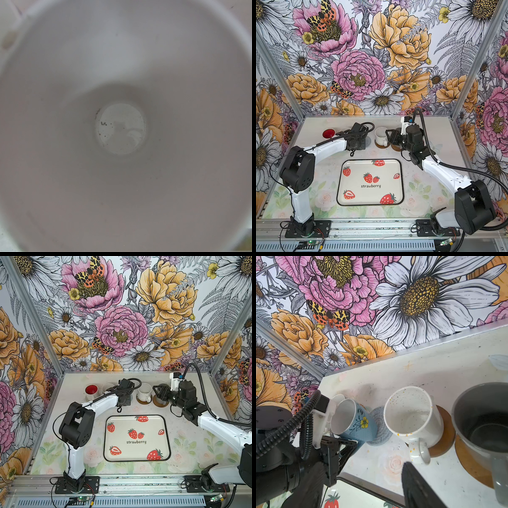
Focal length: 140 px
### Along the approach vector, what's the offset from the TCP to the light blue cup @ column 356, row 424? [inches]
7.1

### How far should the hand move laterally to line up with the wide grey cup @ column 501, row 428? [inches]
right by 8.9

### Measure the sideways offset of the plain brown disc @ column 446, row 432 from the jaws. [inches]
right by 6.6

### State the lateral offset of the round grey woven coaster @ column 379, row 428 with respect to the gripper tips. [inches]
right by 2.0

